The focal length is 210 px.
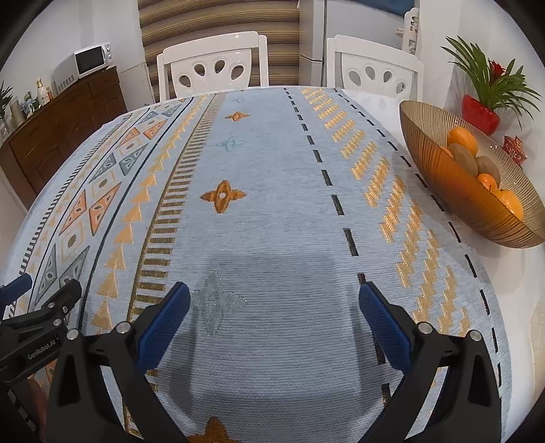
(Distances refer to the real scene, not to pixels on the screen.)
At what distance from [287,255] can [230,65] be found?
0.645m

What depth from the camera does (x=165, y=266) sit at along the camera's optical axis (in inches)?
5.71

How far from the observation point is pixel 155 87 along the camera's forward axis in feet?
4.390

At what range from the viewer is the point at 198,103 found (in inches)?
15.28

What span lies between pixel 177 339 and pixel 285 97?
17.39 inches

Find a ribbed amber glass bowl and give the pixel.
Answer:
(443, 191)

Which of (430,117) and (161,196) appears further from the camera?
(430,117)

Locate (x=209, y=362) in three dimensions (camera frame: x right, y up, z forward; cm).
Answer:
(-3.8, -8.2, 10.3)

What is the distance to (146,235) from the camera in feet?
0.538

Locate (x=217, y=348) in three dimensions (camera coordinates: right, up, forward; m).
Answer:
(-0.034, -0.074, 0.109)

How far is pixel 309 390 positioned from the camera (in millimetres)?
92

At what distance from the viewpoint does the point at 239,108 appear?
343 mm

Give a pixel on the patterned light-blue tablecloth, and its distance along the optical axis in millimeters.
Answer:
(273, 218), 173 millimeters

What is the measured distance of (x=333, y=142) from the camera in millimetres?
254

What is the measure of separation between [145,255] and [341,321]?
0.157 m

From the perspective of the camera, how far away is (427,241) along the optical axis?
0.153 meters

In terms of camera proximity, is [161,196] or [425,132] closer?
[161,196]

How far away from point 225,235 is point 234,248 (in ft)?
0.047

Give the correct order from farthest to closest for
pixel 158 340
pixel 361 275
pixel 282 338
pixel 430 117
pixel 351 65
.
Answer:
pixel 351 65 > pixel 430 117 > pixel 361 275 > pixel 282 338 > pixel 158 340
